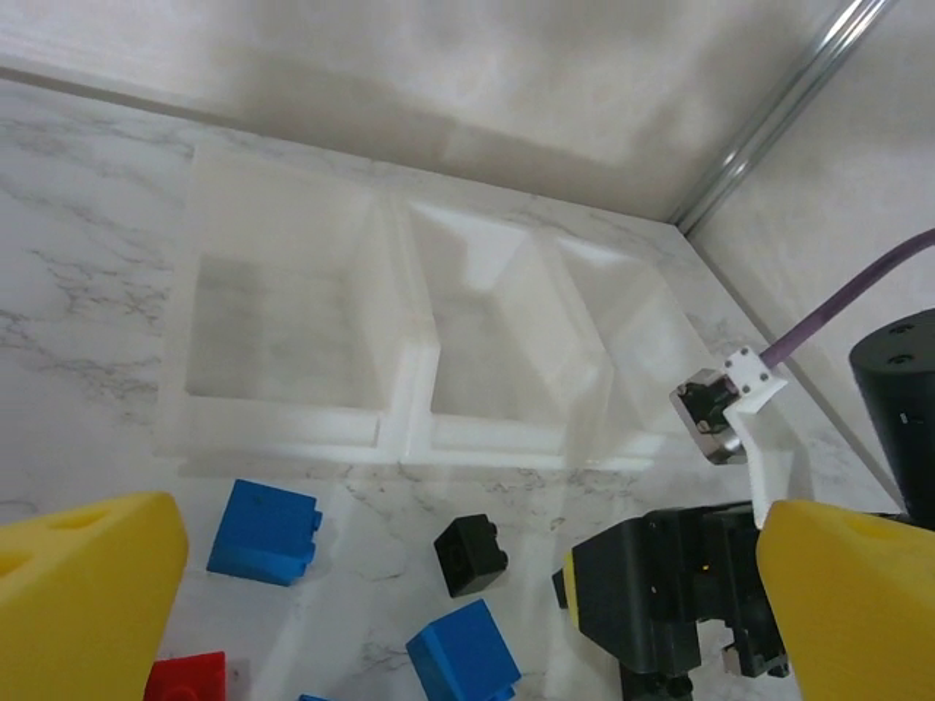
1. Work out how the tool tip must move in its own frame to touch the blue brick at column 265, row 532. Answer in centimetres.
left 9.1, down 12.1 and forward 10.8
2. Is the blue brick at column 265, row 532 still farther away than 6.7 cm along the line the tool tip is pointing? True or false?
true
